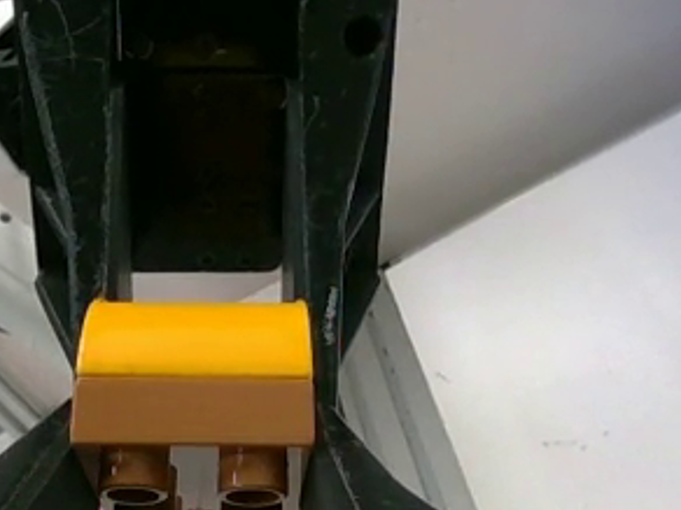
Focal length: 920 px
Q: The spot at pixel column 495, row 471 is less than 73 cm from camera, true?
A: Yes
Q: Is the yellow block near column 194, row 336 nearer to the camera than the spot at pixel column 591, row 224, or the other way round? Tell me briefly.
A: The yellow block near column 194, row 336 is closer.
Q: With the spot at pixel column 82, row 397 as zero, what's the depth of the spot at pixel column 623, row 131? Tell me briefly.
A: Depth difference is 71.7 cm.
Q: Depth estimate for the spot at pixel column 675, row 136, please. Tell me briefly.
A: Depth: 75.1 cm.
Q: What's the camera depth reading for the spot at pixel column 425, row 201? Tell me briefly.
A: Close to 83.6 cm.
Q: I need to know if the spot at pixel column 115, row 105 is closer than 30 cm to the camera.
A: Yes
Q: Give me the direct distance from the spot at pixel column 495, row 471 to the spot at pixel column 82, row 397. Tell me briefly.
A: 49.4 cm
